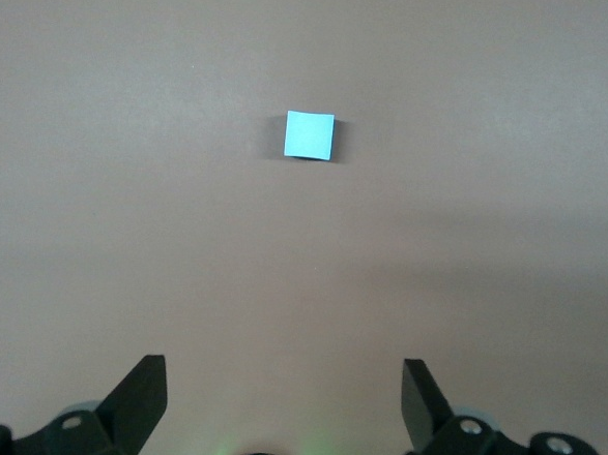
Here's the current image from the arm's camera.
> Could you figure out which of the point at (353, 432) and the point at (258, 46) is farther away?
The point at (353, 432) is farther.
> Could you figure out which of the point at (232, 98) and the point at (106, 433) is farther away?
The point at (232, 98) is farther.
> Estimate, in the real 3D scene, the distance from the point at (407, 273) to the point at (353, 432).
I get 292 mm.
